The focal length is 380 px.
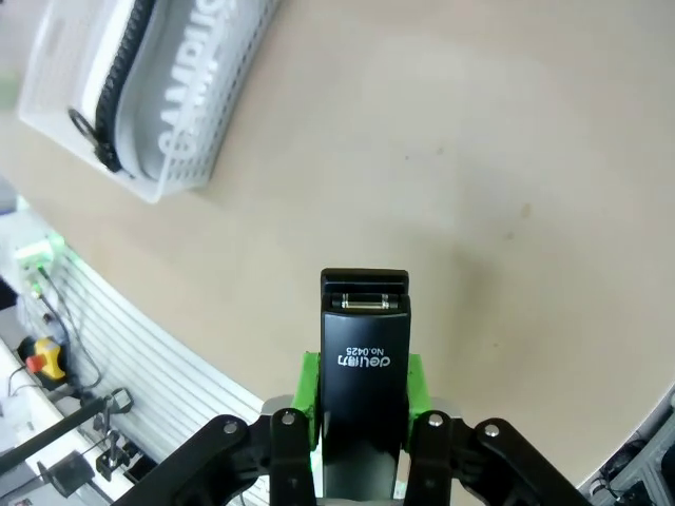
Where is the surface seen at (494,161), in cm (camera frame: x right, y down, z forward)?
(11.0, -6.9, 23.7)

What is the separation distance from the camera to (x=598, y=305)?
23.8cm

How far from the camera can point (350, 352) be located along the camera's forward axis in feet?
0.356

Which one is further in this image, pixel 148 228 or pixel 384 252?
pixel 148 228

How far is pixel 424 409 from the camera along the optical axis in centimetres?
10.8

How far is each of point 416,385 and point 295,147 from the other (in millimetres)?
217

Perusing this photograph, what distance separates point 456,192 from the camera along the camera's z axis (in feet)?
0.822

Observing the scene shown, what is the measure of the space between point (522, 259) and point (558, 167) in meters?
0.070

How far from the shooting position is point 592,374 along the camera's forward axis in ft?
0.824

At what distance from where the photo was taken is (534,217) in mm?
239

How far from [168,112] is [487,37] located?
0.790 ft

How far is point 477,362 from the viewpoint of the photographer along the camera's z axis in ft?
0.922

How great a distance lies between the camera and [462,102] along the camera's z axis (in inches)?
9.16

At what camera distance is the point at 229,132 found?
301 millimetres

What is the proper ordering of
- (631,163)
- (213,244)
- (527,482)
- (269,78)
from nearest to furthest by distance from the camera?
(527,482)
(631,163)
(269,78)
(213,244)

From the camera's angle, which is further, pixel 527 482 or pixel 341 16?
pixel 341 16

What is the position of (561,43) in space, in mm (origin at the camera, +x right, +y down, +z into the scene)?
(159, -152, 200)

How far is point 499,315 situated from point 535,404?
0.091 meters

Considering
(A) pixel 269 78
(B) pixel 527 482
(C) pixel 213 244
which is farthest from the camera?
(C) pixel 213 244

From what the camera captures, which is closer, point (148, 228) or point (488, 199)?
point (488, 199)

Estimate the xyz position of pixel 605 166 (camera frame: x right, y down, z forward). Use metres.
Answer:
(0.190, -0.068, 0.213)

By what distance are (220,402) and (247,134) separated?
53.0 cm

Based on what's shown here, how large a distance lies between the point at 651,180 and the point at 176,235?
40.2cm
